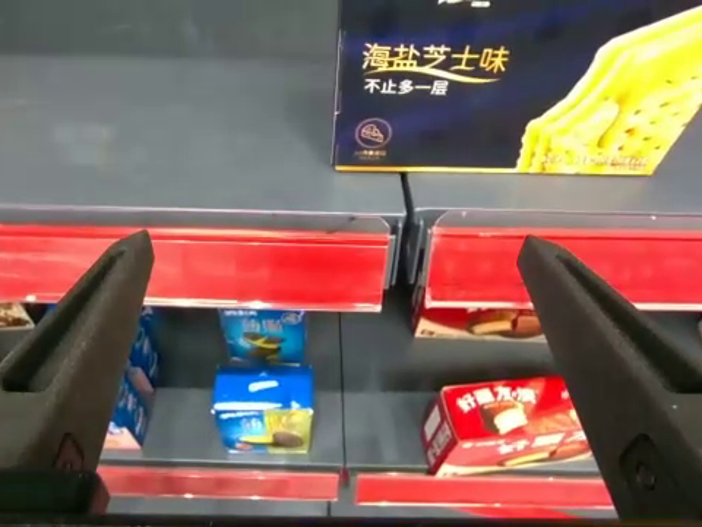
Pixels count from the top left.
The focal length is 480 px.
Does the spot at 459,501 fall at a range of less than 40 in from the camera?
yes
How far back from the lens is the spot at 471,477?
22.5 in
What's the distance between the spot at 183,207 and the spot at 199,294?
1.8 in
